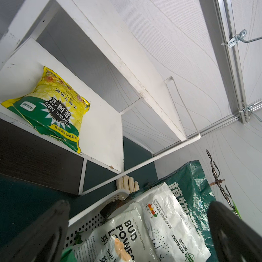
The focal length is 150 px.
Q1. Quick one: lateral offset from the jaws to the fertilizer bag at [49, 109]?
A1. left by 13.5 centimetres

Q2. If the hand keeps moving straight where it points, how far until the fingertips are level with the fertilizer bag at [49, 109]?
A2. around 14.7 centimetres

